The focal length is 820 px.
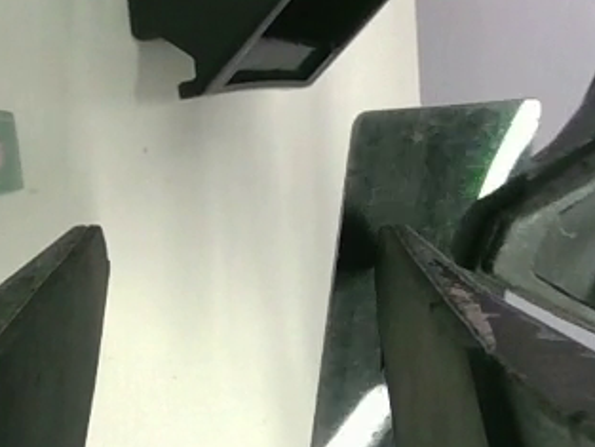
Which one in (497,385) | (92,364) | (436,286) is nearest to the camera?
(497,385)

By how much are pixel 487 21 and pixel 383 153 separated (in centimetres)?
71.2

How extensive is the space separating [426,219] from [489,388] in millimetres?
74

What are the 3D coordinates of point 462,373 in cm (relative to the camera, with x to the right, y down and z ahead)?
(1.8, 1.6, 9.2)

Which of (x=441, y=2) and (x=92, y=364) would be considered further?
(x=441, y=2)

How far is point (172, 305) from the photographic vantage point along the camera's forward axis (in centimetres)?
33.4

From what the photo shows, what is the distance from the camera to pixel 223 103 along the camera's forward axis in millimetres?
383

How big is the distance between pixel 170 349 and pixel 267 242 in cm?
10.8

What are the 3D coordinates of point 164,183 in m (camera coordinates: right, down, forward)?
(-0.054, -0.017, 0.331)

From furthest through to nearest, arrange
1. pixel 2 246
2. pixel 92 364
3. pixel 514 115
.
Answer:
pixel 2 246, pixel 514 115, pixel 92 364

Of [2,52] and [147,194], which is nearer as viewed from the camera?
[2,52]

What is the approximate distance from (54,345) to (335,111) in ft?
1.443

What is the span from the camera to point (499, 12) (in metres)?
0.804

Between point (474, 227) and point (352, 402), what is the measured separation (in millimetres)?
44

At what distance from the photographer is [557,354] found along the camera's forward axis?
91 mm

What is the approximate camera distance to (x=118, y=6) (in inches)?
11.95

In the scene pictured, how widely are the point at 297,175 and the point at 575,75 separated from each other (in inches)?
16.46

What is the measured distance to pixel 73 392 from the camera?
4.70 inches

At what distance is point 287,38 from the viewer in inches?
14.68

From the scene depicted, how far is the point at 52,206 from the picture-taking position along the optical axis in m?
0.264

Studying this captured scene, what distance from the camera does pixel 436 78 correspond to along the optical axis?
82.7 centimetres

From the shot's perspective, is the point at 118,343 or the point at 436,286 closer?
the point at 436,286

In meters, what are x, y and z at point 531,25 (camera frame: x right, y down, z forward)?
(0.226, -0.192, 0.793)
